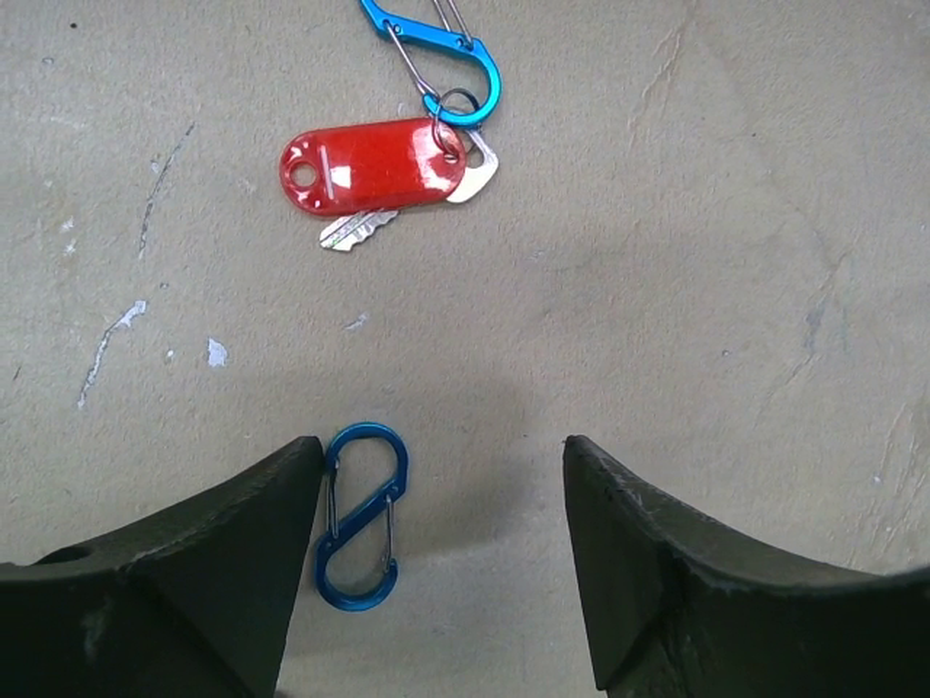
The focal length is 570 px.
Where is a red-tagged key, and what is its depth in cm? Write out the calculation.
Pixel: (393, 166)
Edges: (281, 178), (465, 156)
Size in the image = sqrt((465 - 281)^2 + (178 - 156)^2) = 185 px
Physical size: about 4.8 cm
Distance = focal length * physical size / size in the image = 570 * 4.8 / 185 = 14.8 cm
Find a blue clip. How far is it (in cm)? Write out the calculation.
Pixel: (340, 531)
Edges: (351, 611), (370, 422)
Size in the image = sqrt((370 - 351)^2 + (611 - 422)^2) = 190 px
Physical size: about 5.3 cm
Distance = focal length * physical size / size in the image = 570 * 5.3 / 190 = 15.9 cm
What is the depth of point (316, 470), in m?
0.142
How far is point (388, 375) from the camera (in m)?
0.156
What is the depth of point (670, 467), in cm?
18.0
